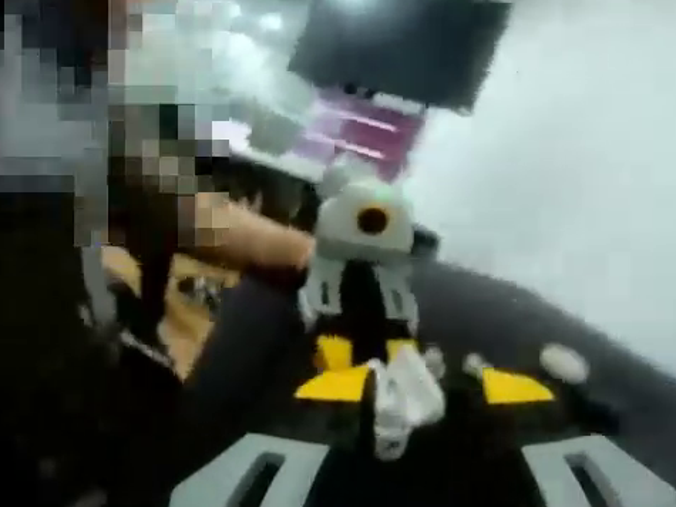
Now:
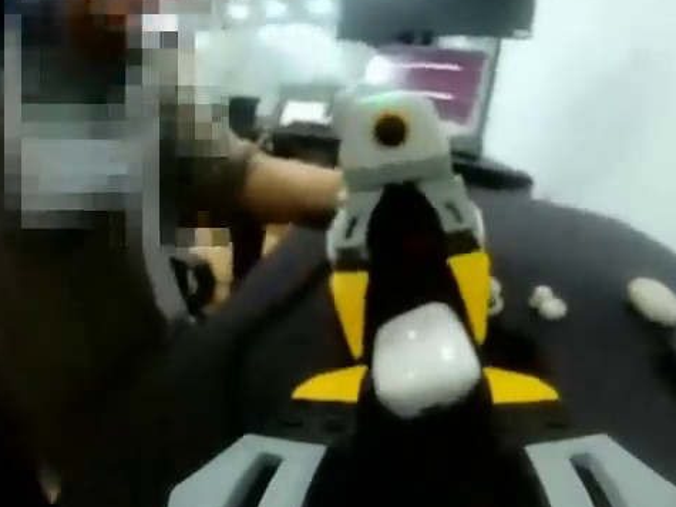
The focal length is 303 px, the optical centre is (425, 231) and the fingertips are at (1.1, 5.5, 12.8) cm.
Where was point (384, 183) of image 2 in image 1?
[352, 258]
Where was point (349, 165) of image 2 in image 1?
[326, 237]
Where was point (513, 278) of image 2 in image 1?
[446, 345]
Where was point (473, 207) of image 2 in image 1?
[412, 300]
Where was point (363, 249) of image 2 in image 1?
[339, 316]
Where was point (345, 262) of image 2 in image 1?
[324, 325]
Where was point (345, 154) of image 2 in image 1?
[324, 226]
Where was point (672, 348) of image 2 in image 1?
[583, 400]
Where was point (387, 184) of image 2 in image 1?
[352, 259]
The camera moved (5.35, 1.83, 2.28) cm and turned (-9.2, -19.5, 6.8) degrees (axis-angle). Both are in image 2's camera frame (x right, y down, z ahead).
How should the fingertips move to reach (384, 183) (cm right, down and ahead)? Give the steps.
In image 1: (352, 258)
Lens distortion: small
Without the rotation = (352, 258) rotated by (9.2, 19.5, -6.8) degrees = (457, 211)
Disparity in x = 457 - 384 = 73 px
Pixels from centre = 457 - 425 = 32 px
Depth = (focal length · move right - pixels from centre · move ahead) / disparity = (303 · 5.35 - 32 · 2.28) / 73 = (1621.05 - 72.96) / 73 = 1548.09 / 73 = 21.2 cm
Right of the camera = (x - centre x) · depth / focal length = (384 - 425) · 21.2 / 303 = -2.9 cm
Down from the camera = (y - centre y) · depth / focal length = (183 - 231) · 21.2 / 303 = -3.4 cm
From the fingertips = (right, down, depth) - fingertips = (-2.9, -3.4, 21.2) - (1.1, 5.5, 12.8) = (-4.0, -8.9, 8.4) cm
If I closed now, would that point be between the fingertips? no
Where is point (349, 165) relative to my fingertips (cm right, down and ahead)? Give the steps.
In image 1: (326, 237)
Lens distortion: small
Without the rotation = (326, 237) rotated by (9.2, 19.5, -6.8) degrees = (431, 194)
Disparity in x = 431 - 349 = 82 px
Pixels from centre = 431 - 425 = 6 px
Depth = (focal length · move right - pixels from centre · move ahead) / disparity = (303 · 5.35 - 6 · 2.28) / 82 = (1621.05 - 13.68) / 82 = 1607.37 / 82 = 19.6 cm
Right of the camera ≈ -5.1 cm
Down from the camera ≈ -4.4 cm
From the fingertips = (right, down, depth) - fingertips = (-5.1, -4.4, 19.6) - (1.1, 5.5, 12.8) = (-6.2, -9.9, 6.8) cm
If I closed now, would that point be between the fingertips? no
